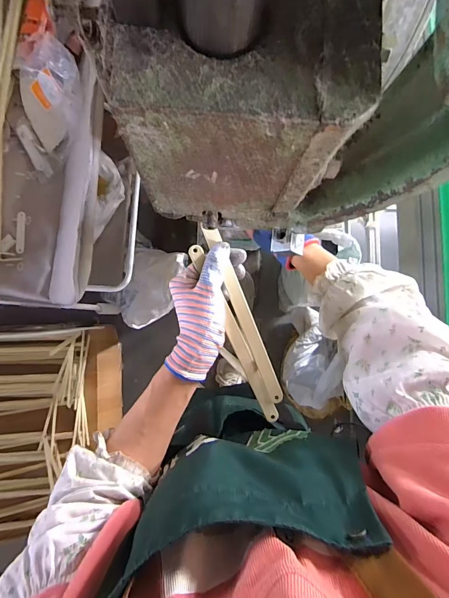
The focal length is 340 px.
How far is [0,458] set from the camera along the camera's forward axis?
1.39 metres

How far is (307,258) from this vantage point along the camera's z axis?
0.47 meters

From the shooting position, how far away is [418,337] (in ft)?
1.16

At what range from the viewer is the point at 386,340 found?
0.37 meters

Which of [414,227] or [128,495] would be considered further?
[414,227]

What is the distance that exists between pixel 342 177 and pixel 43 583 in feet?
1.29

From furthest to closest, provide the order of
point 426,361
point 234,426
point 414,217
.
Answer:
point 414,217 → point 234,426 → point 426,361

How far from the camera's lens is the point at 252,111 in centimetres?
12.8

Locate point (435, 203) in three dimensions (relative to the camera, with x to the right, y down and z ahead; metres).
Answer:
(0.452, -0.204, 0.735)

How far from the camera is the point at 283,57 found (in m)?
0.13

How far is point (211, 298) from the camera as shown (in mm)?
369

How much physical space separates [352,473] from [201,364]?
0.18 m

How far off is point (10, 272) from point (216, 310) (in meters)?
0.61

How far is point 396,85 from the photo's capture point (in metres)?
0.16

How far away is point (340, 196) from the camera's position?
23.0cm

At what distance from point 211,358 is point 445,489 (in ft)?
0.77

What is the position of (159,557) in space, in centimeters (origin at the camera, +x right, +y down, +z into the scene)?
(-4.7, 18.8, 25.0)

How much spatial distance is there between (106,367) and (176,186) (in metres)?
1.32

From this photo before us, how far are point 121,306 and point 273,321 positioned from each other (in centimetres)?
69.7

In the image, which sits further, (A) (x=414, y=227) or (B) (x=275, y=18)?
(A) (x=414, y=227)

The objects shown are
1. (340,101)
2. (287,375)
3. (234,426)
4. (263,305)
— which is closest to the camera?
(340,101)

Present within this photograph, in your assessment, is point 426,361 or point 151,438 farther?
point 151,438

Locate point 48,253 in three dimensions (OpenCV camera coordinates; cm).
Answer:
(-38.3, -9.9, 74.5)
